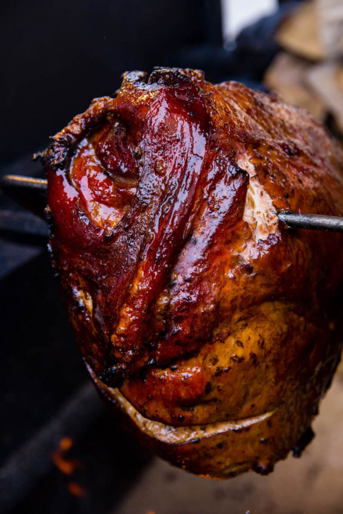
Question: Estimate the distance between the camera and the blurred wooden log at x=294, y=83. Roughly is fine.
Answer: About 106 centimetres

